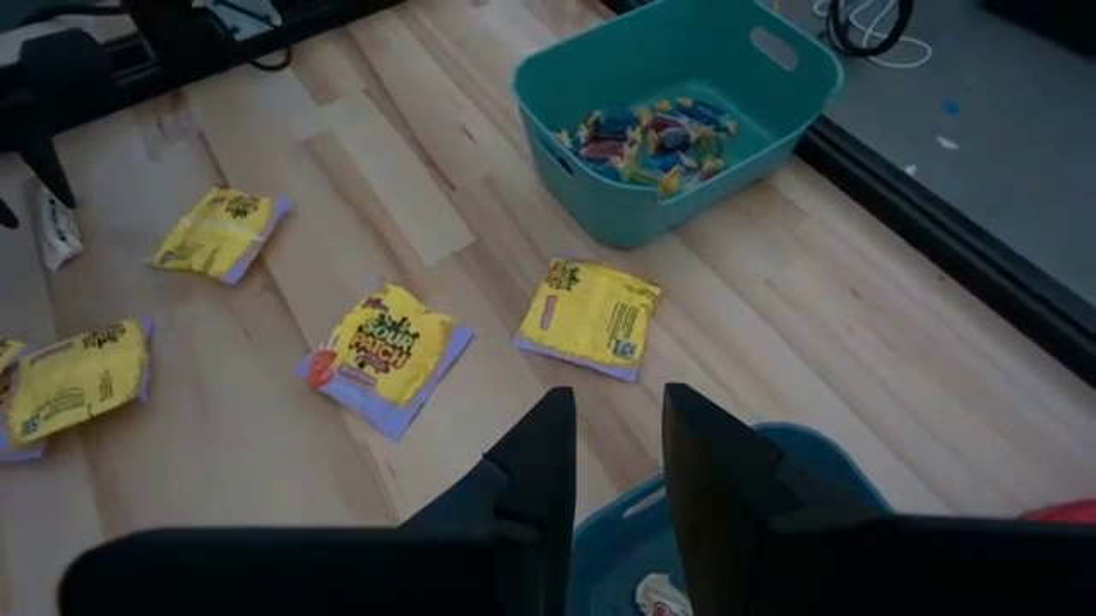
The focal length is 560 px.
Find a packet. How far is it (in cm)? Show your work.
Pixel: (588, 317)
Edges: (532, 297), (645, 332)
Size in the image = √((645 − 532)² + (332 − 297)²) = 118 px
Actual size ≈ 7.7 cm
Depth = focal length × actual size ÷ size in the image = 560 × 7.7 ÷ 118 = 36.5 cm
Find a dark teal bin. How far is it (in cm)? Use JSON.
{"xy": [675, 50], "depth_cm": 44.8}
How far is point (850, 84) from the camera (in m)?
1.73
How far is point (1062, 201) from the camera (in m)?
1.48
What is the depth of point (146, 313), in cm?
37.7
